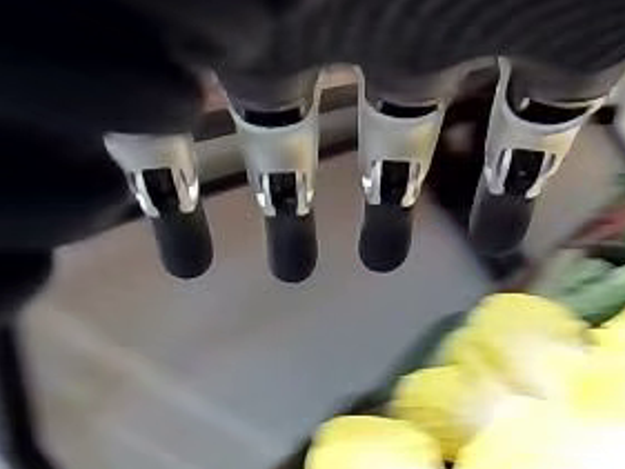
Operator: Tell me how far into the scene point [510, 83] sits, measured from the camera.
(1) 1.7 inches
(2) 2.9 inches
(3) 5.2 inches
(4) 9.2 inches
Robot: (3) 5.2 inches
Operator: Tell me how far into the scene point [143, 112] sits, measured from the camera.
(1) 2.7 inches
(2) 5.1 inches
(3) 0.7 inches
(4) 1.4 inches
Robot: (1) 2.7 inches
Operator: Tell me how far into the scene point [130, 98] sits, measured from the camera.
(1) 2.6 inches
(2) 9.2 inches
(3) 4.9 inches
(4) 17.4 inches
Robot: (1) 2.6 inches
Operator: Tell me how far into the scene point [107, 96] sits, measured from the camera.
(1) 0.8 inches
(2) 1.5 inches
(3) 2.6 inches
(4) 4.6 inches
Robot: (3) 2.6 inches
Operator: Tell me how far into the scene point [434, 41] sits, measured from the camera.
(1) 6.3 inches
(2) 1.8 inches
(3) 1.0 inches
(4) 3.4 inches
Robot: (4) 3.4 inches
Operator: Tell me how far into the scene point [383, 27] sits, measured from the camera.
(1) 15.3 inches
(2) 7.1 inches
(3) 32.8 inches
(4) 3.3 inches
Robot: (4) 3.3 inches
